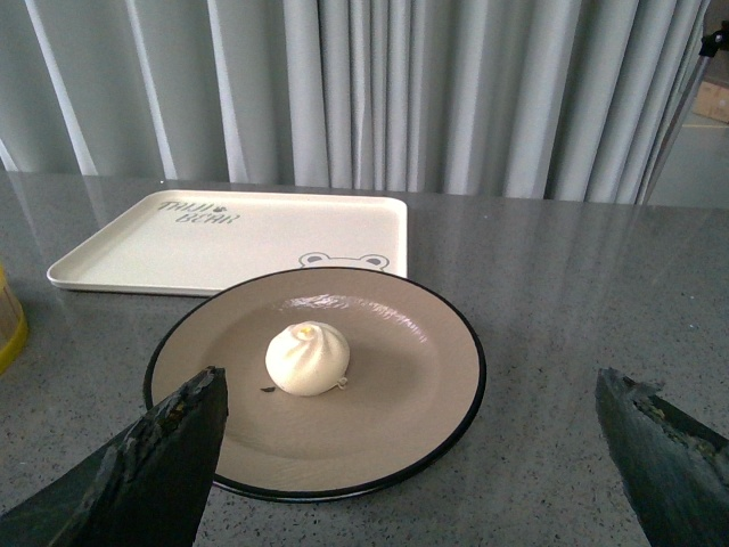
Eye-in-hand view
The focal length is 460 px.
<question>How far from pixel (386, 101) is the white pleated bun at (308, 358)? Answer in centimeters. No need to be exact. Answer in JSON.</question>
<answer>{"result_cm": 48}</answer>
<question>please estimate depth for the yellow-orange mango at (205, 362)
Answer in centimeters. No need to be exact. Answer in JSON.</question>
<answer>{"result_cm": null}</answer>
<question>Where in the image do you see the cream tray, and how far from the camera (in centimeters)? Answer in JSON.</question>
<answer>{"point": [171, 245], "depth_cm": 55}</answer>
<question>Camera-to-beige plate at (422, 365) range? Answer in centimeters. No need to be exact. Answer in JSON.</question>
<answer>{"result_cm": 33}</answer>
